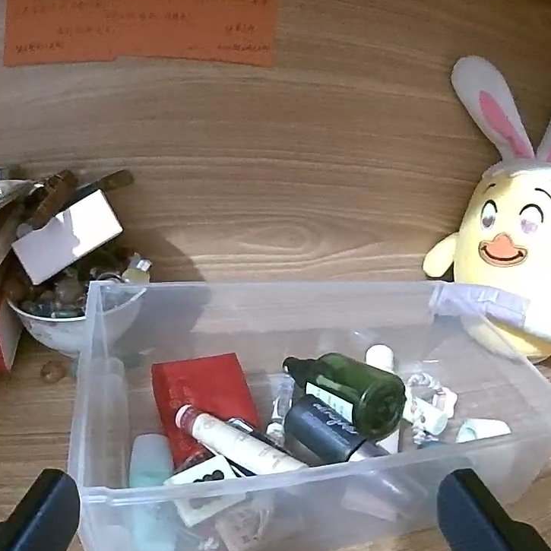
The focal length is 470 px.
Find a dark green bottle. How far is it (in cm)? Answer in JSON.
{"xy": [371, 397], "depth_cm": 25.4}
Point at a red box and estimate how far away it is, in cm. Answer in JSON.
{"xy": [210, 384], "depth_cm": 28.3}
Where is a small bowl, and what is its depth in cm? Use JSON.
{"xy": [62, 336], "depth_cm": 29.5}
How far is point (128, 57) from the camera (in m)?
0.29
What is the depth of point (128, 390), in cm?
30.7
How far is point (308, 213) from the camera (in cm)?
40.4
